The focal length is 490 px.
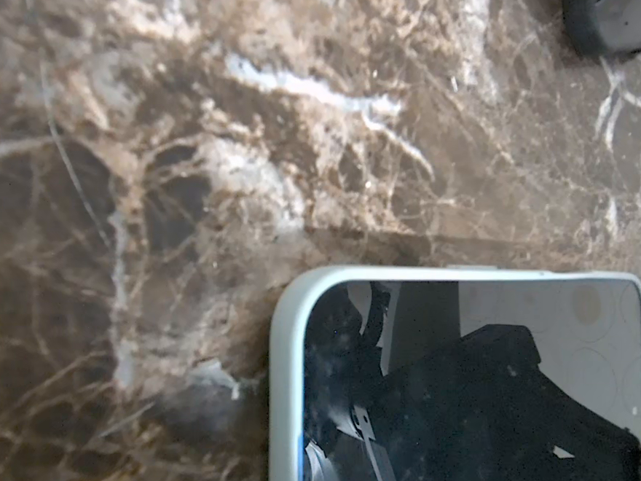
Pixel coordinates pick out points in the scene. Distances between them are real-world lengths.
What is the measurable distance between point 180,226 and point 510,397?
9.5 cm

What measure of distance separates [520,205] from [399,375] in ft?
0.250

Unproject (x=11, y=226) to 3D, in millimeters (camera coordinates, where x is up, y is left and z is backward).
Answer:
(2, 48, -73)

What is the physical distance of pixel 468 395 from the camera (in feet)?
0.391

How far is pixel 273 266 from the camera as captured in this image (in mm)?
101

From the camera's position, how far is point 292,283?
3.86 inches

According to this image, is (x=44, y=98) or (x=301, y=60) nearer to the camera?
(x=44, y=98)

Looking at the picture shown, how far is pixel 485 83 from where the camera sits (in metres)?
0.148

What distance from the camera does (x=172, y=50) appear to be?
91mm

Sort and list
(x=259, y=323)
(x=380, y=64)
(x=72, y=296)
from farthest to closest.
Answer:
(x=380, y=64) > (x=259, y=323) > (x=72, y=296)

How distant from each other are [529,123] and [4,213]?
146 millimetres

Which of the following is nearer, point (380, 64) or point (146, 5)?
point (146, 5)

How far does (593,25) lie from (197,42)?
0.140 metres

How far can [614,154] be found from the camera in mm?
194

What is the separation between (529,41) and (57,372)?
0.520 ft

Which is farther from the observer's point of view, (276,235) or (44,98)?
(276,235)

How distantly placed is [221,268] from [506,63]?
4.34 inches

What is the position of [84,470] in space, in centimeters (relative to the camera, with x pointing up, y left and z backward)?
(-3.6, 3.9, -7.6)

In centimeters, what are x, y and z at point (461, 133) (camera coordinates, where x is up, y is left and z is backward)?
(2.7, -3.8, -14.0)

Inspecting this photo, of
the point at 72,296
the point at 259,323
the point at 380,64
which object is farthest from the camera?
the point at 380,64

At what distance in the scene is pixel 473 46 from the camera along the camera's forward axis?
145 millimetres

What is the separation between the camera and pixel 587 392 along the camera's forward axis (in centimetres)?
15.4

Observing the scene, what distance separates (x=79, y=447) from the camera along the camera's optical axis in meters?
0.076
